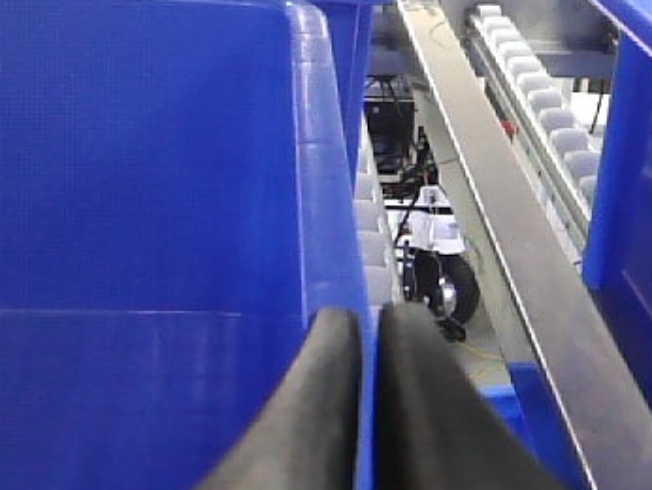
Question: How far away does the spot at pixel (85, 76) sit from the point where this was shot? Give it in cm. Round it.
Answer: 39cm

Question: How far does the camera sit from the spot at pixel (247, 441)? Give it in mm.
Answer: 85mm

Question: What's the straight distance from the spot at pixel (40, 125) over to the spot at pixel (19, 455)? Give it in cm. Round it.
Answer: 13cm

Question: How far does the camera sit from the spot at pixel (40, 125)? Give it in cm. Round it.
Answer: 40cm

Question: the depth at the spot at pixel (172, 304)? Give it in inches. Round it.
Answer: 18in

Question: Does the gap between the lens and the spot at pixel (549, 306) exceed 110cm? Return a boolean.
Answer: false

